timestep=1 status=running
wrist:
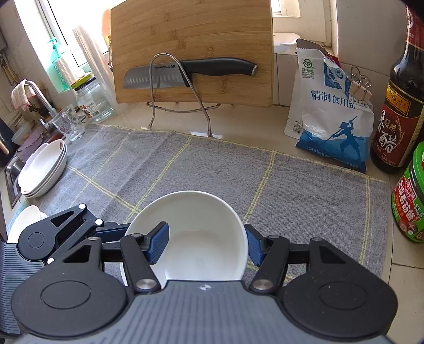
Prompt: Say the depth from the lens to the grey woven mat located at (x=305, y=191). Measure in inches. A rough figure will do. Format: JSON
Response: {"answer_in": 9}

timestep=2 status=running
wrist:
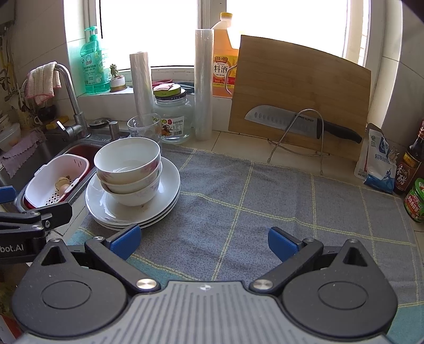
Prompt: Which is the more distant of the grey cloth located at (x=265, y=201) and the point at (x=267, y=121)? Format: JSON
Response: {"answer": "point at (x=267, y=121)"}

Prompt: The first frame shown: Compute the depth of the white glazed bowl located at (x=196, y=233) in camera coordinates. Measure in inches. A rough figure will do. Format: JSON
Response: {"answer_in": 7}

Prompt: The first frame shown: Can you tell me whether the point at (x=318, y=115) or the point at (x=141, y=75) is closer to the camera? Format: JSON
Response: {"answer": "point at (x=318, y=115)"}

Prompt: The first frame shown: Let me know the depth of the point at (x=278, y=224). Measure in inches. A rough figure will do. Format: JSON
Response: {"answer_in": 8}

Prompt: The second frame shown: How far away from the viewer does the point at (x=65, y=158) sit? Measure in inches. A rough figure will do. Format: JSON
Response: {"answer_in": 20}

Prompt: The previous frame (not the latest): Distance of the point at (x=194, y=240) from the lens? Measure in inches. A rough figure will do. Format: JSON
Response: {"answer_in": 7}

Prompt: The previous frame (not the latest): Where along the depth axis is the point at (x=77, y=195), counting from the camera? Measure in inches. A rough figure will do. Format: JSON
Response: {"answer_in": 13}

